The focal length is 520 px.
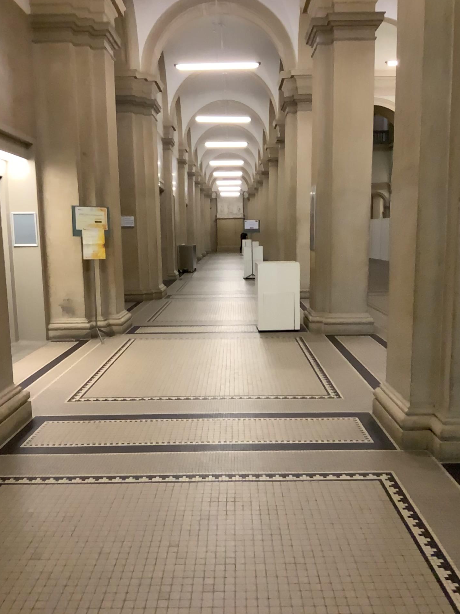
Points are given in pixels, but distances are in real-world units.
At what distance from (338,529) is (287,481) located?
55 centimetres

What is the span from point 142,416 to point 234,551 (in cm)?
190

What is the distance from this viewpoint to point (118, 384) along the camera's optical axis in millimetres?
4901

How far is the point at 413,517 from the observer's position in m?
2.60

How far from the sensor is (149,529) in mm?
2547

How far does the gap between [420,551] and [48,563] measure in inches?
65.6

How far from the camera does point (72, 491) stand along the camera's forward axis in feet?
9.63

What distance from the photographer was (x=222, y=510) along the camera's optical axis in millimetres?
2720

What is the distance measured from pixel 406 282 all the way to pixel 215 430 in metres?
1.71

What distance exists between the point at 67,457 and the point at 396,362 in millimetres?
2394

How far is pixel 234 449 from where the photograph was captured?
3.47 m

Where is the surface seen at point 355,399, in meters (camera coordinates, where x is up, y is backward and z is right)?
(-0.79, -4.46, 1.08)

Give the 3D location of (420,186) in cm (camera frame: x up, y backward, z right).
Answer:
(78, -333, 122)

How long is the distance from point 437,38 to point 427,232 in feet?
3.88

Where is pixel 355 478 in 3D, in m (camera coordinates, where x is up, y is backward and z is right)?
(-1.00, -3.03, 0.73)

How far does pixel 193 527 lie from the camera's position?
2.56m

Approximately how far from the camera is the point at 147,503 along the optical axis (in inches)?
110

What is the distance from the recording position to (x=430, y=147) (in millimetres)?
3256
